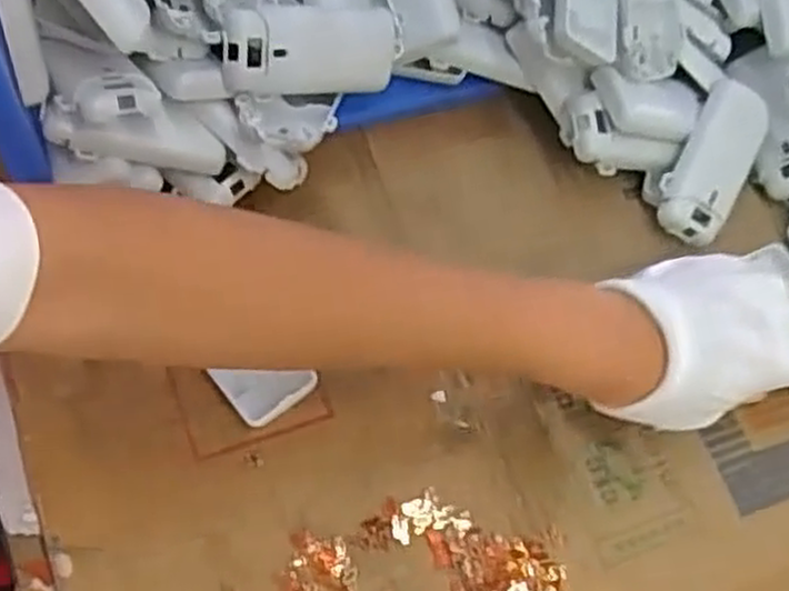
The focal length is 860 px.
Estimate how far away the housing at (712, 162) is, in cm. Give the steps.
Edges: (753, 90), (673, 236)
Actual size ≈ 9.8 cm
Apparent size = sqrt((753 - 673)^2 + (236 - 90)^2) = 166 px
Depth = focal length * actual size / apparent size = 860 * 9.8 / 166 = 50.8 cm
